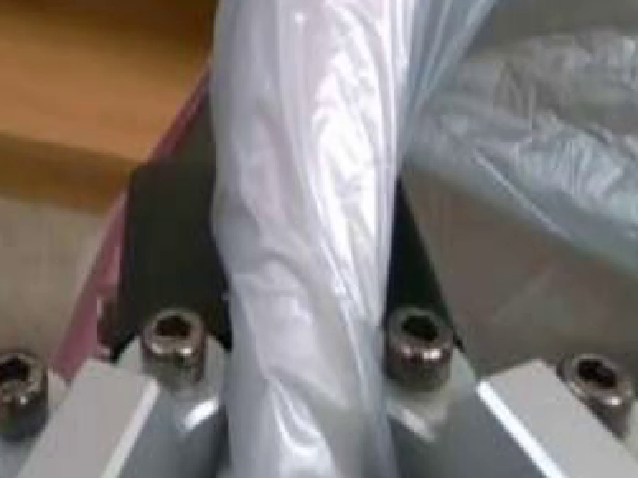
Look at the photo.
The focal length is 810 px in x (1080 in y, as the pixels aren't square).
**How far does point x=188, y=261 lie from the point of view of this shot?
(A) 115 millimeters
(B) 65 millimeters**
A

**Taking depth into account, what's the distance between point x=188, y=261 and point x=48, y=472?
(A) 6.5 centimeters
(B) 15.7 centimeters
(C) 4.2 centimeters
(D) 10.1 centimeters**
C

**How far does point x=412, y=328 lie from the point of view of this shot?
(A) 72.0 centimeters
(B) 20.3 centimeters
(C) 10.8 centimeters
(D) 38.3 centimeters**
C

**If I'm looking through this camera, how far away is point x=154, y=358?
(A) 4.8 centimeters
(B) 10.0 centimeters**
B

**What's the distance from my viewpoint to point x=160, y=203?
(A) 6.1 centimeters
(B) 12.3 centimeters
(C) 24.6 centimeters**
B

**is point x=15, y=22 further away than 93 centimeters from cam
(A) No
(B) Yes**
A

